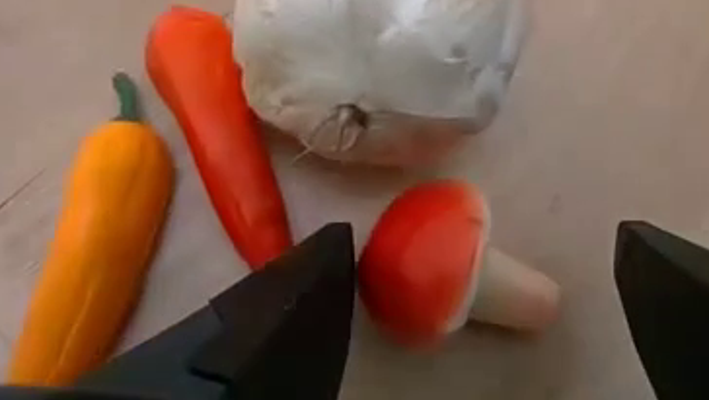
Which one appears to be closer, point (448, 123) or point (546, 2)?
point (448, 123)

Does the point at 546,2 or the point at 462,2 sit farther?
the point at 546,2

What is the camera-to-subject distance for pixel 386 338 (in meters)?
0.113

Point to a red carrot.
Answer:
[217,133]

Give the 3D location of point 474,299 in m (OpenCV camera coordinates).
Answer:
(0.020, 0.016, 0.105)

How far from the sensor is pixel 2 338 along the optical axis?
110 mm

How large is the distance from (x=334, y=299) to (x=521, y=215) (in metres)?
0.045

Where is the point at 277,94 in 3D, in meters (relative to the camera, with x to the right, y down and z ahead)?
(-0.012, -0.017, 0.100)

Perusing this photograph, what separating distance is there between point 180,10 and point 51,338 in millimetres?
57

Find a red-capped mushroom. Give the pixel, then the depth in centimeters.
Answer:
[450, 262], 9.7 centimeters

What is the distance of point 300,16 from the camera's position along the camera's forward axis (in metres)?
0.090

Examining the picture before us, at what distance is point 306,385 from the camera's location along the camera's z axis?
8.2 centimetres

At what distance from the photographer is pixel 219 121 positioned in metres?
0.108

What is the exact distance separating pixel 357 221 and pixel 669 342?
56 mm

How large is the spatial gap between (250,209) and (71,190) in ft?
0.092

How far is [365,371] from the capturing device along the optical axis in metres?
0.112

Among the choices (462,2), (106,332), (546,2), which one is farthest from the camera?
(546,2)

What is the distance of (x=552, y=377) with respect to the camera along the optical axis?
0.114 metres

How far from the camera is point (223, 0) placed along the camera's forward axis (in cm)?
12.4
